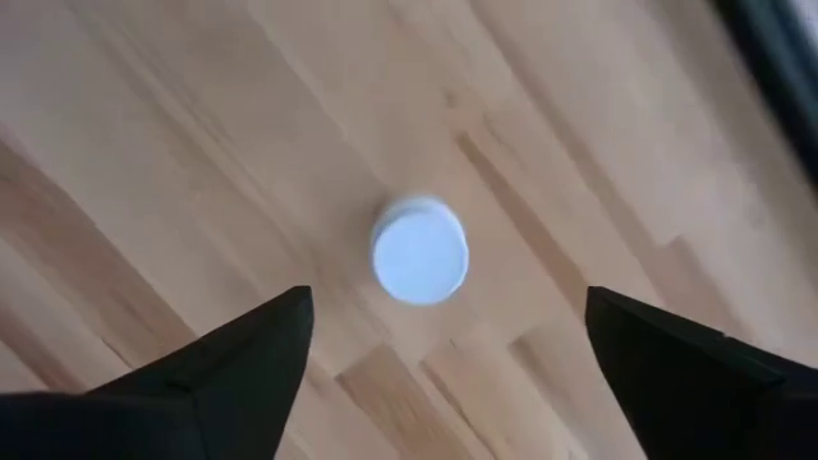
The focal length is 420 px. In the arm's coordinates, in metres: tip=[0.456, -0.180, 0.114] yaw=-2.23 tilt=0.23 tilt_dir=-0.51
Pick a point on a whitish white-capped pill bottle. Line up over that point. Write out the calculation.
Whitish white-capped pill bottle: at (419, 251)
Spot straight below the gripper: (446, 264)
Gap right in the picture ≈ -0.011 m
Gap up in the picture ≈ 0.006 m
Picture right, in the arm's axes = (cos(yaw), sin(yaw)) = (cos(-2.23), sin(-2.23)) = (-0.612, -0.790)
Picture up, in the arm's axes = (-sin(yaw), cos(yaw)) = (0.790, -0.612)
Move = gap right × picture right + gap up × picture up = -0.011 × (-0.612, -0.790) + 0.006 × (0.790, -0.612) = (0.011, 0.005) m
New position = tip + move = (0.456, -0.180) + (0.011, 0.005) = (0.467, -0.175) m
Distance to move = √(0.011² + 0.005²) = 0.012 m
Lined up before the move (within 0.02 m)? 0.012 < 0.02, so yes
